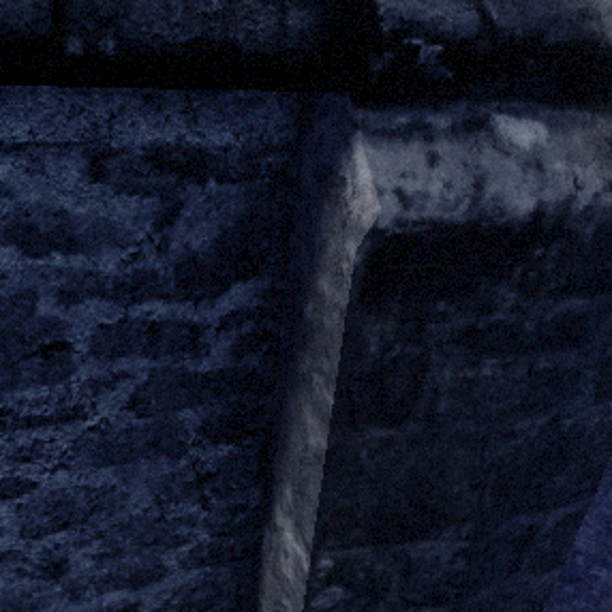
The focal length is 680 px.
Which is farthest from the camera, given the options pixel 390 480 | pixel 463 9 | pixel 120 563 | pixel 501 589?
pixel 501 589

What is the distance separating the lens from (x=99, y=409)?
2.03m

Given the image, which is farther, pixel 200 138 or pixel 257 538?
pixel 257 538

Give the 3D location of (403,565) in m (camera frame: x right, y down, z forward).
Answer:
(0.35, 0.94, 2.35)

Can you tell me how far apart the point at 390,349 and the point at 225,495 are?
2.88 ft

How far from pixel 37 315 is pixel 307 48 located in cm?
94

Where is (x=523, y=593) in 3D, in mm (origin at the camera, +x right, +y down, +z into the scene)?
(937, 1241, 2797)

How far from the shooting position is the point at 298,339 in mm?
2086

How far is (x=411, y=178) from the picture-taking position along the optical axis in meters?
1.79

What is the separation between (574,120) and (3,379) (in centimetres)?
171

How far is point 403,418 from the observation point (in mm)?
2045

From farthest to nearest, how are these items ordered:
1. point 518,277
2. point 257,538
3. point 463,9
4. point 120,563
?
point 257,538
point 120,563
point 518,277
point 463,9

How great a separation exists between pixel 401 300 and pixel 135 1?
909mm

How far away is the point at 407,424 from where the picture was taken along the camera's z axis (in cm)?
206

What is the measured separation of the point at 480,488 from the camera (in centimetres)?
229

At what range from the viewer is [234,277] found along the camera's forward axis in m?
2.03

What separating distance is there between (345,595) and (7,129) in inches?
70.6

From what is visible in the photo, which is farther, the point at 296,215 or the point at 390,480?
the point at 390,480

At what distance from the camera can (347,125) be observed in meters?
1.86

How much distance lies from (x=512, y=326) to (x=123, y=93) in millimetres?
1206

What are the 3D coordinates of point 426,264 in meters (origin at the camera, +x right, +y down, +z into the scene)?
(0.31, -0.09, 1.84)

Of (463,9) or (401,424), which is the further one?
(401,424)

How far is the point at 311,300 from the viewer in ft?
6.55
